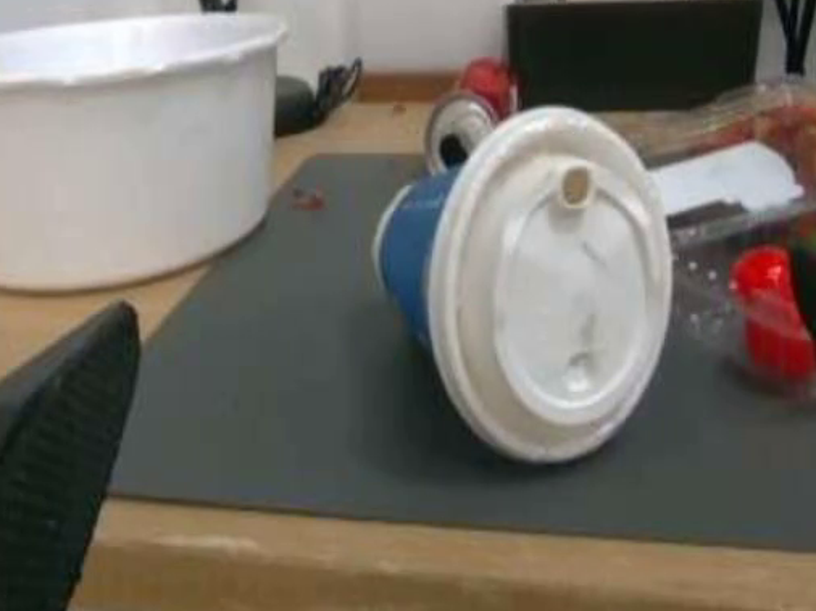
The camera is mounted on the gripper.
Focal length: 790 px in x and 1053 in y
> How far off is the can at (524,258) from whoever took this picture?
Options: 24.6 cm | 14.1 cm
24.6 cm
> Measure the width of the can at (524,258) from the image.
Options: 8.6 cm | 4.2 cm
8.6 cm
